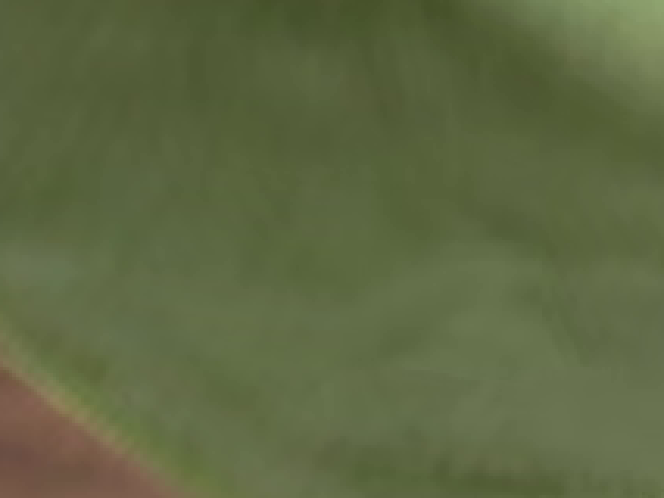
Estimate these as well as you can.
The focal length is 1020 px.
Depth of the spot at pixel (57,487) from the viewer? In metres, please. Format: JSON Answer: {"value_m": 0.240}
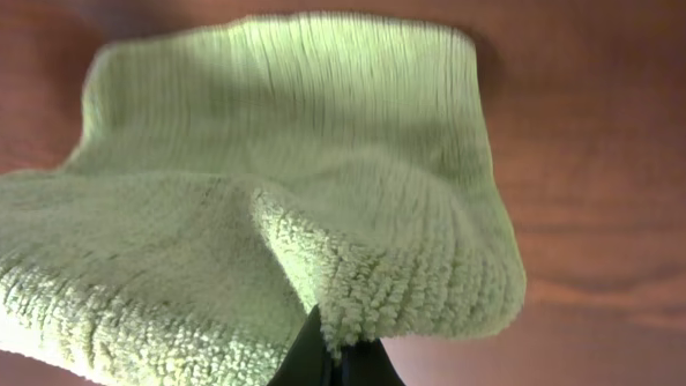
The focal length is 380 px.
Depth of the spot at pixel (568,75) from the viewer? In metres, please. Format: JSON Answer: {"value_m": 0.231}
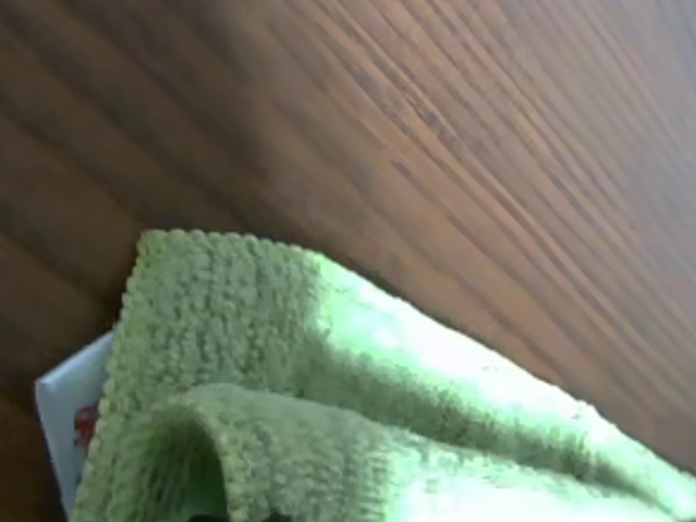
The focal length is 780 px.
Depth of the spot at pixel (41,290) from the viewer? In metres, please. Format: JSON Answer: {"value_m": 0.104}
